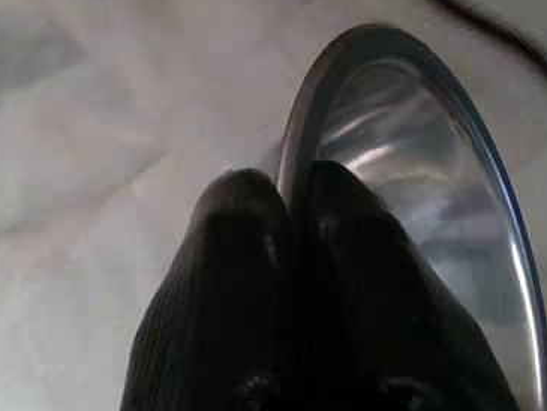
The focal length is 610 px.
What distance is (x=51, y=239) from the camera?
74.9 centimetres

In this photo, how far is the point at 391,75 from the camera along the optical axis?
15.6cm

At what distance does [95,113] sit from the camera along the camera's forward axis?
2.578 feet

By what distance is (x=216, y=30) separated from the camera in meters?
0.805

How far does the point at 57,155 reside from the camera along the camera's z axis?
0.775 meters

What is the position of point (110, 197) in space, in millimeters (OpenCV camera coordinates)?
(-210, -10, 760)

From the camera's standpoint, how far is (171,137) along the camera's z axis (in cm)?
77.7

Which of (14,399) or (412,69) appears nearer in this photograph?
(412,69)

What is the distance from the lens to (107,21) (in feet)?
2.654

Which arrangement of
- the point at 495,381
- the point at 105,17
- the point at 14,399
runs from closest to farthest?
the point at 495,381, the point at 14,399, the point at 105,17

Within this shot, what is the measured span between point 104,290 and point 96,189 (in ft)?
0.421

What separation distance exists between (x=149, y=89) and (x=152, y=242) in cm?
20.7

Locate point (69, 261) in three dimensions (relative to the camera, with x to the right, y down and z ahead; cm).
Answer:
(-25.3, 6.9, 74.0)

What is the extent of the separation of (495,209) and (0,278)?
2.267 ft

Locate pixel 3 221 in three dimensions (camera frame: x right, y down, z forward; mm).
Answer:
(-347, 21, 758)

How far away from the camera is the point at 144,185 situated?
2.503 feet

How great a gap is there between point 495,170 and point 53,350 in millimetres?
649

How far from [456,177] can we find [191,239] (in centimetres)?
13.1

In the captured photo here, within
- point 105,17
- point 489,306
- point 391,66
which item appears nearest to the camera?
point 391,66

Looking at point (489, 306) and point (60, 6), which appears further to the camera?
point (60, 6)

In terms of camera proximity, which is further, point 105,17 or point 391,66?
point 105,17

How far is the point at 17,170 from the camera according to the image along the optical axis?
773 mm

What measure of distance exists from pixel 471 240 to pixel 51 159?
685 mm
